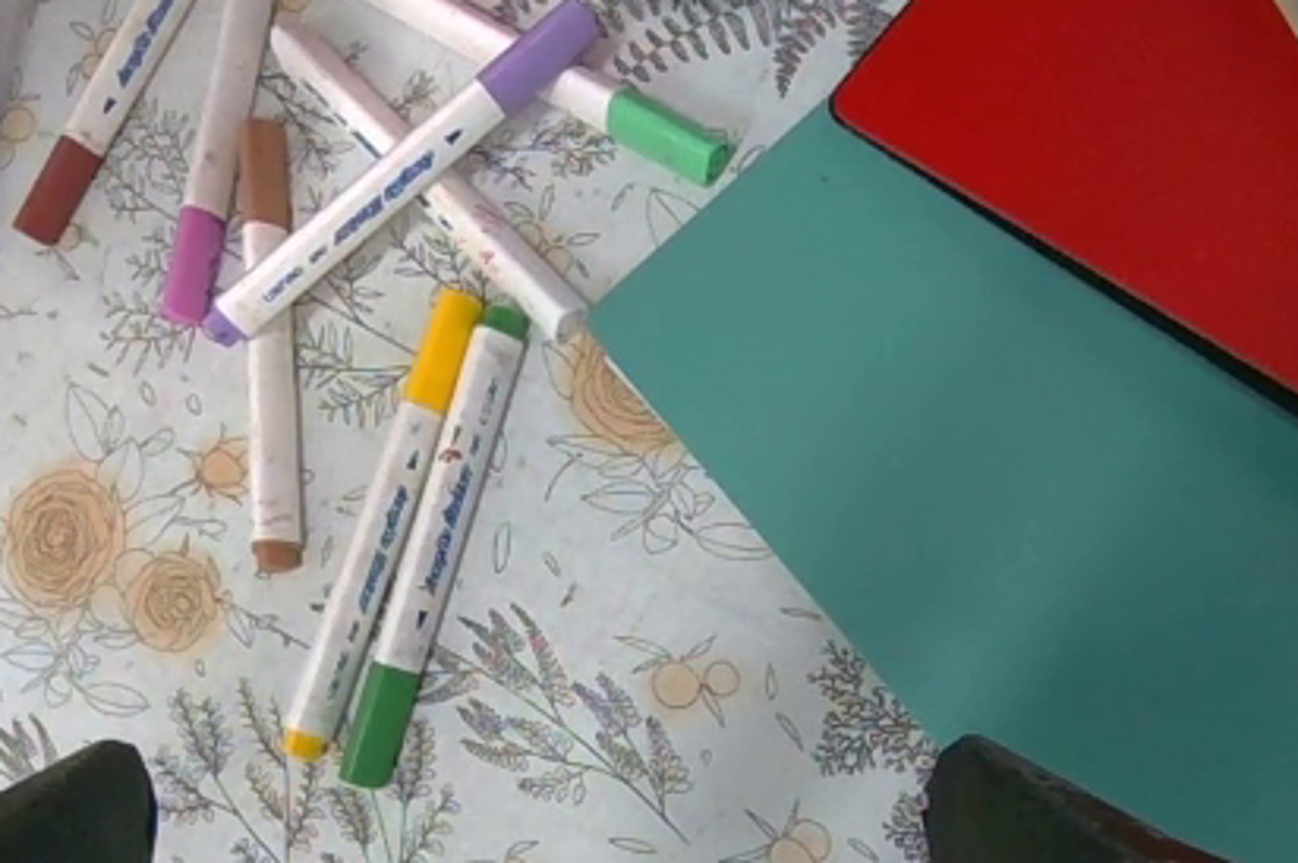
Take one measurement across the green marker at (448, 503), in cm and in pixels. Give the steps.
Real size ≈ 12.4 cm
Endpoints: (360, 784), (510, 306)
Size in pixels = sqrt((510 - 360)^2 + (784 - 306)^2) = 501 px
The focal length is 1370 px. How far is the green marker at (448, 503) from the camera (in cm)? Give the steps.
Depth = focal length * real size / size in pixels = 1370 * 12.4 / 501 = 33.9 cm
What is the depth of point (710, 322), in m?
0.324
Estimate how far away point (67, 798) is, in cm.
12.3
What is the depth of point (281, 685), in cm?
35.2
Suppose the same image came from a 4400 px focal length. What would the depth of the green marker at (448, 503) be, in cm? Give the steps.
Depth = focal length * real size / size in pixels = 4400 * 12.4 / 501 = 108.9 cm
